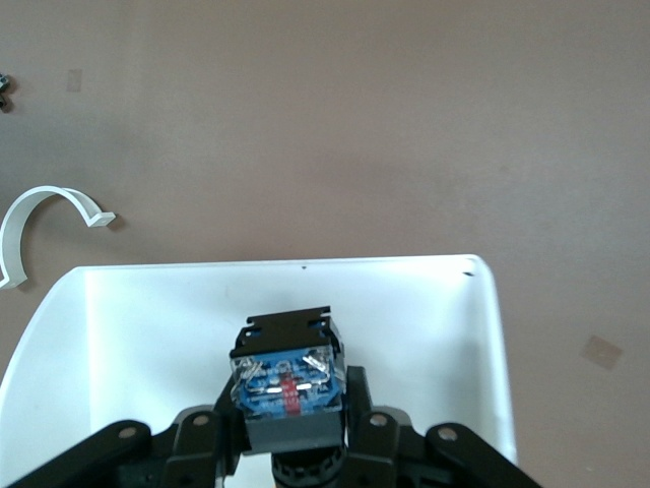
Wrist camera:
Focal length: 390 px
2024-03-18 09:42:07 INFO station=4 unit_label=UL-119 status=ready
Which is nearest the camera out of the spot at [549, 115] and the point at pixel [286, 381]? Reply in plain English.

The point at pixel [286, 381] is the nearer one.

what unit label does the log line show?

the unit label is UL-119.

How distant is the spot at [201, 292] from the spot at [217, 324], in cm? Reply in plain English.

The distance is about 2.2 centimeters.

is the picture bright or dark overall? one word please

bright

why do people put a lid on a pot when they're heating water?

it traps the heat so the water boils faster.

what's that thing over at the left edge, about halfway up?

it's a curved white strip, shaped like an open hook or clip.

I'd like to know the distance between the point at pixel [286, 381] and the spot at [531, 161]. Answer in cm. Reply in plain English.

That's roughly 36.1 centimeters.

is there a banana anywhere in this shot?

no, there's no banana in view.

